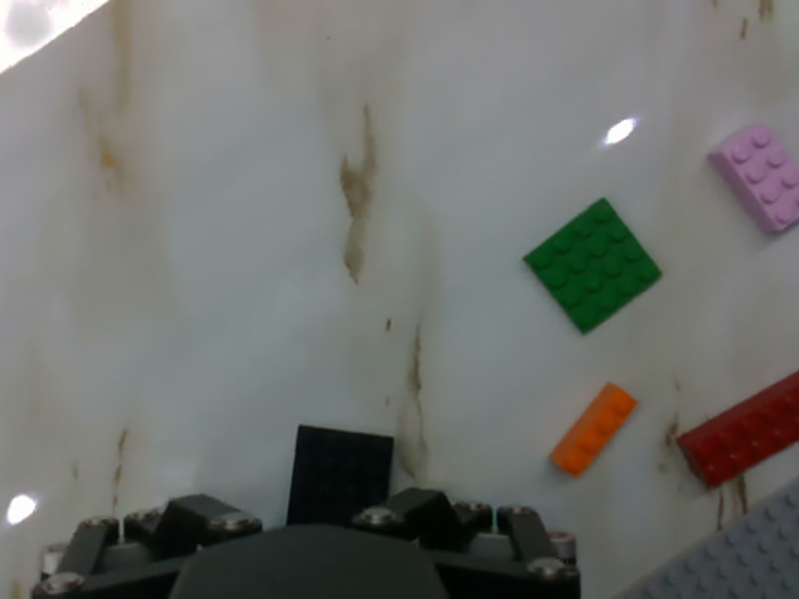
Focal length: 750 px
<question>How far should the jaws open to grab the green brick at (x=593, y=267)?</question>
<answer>Approx. 3.2 cm</answer>
